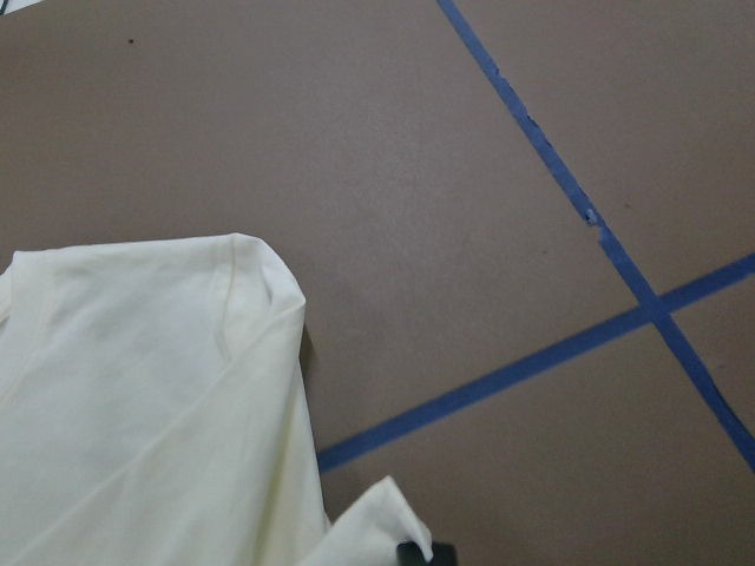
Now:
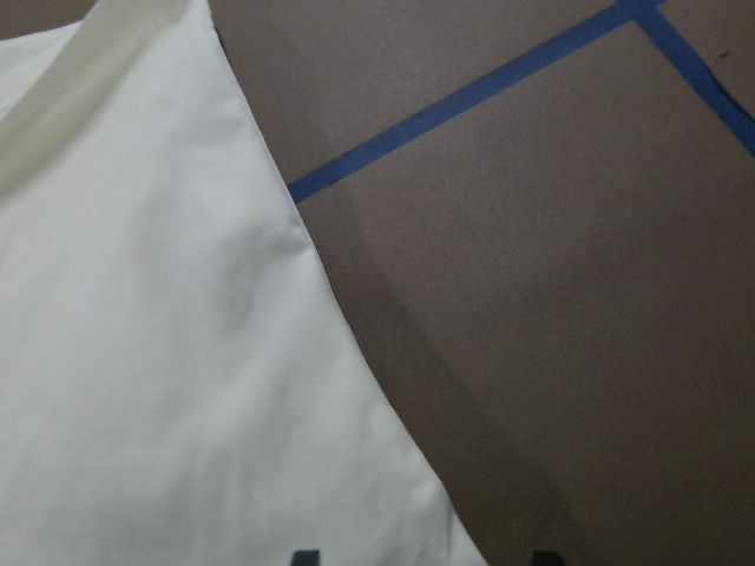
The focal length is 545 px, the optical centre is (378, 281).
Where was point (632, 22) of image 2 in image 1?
[651, 324]
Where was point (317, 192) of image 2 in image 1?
[392, 440]
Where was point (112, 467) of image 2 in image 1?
out of view
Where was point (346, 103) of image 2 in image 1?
[417, 357]
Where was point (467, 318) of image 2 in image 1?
out of view
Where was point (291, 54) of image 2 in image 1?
[369, 302]
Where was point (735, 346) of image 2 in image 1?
out of view
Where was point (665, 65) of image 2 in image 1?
[677, 367]
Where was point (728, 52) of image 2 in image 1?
[724, 363]
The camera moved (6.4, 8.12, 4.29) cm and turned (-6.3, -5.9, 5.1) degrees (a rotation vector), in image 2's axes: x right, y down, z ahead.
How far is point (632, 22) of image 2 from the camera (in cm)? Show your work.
In image 1: (651, 324)
Lens distortion: small
With the camera's turn undone = (651, 324) rotated by (6.3, 5.9, -5.1) degrees = (725, 236)
Parallax in y = 236 − 22 = 214 px
Pixels from centre = 236 − 281 = -45 px
Depth = (focal length × move down − pixels from centre × move ahead) ÷ parallax = (545 × 8.12 − (-45) × 4.29) ÷ 214 = (4425.4 − (-193.05)) ÷ 214 = 4618.45 ÷ 214 = 21.6 cm
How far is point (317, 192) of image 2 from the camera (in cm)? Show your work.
In image 1: (392, 440)
Lens distortion: small
With the camera's turn undone = (392, 440) rotated by (6.3, 5.9, -5.1) degrees = (459, 374)
Parallax in y = 374 − 192 = 182 px
Pixels from centre = 374 − 281 = 93 px
Depth = (focal length × move down − pixels from centre × move ahead) ÷ parallax = (545 × 8.12 − 93 × 4.29) ÷ 182 = (4425.4 − 398.97) ÷ 182 = 4026.43 ÷ 182 = 22.1 cm
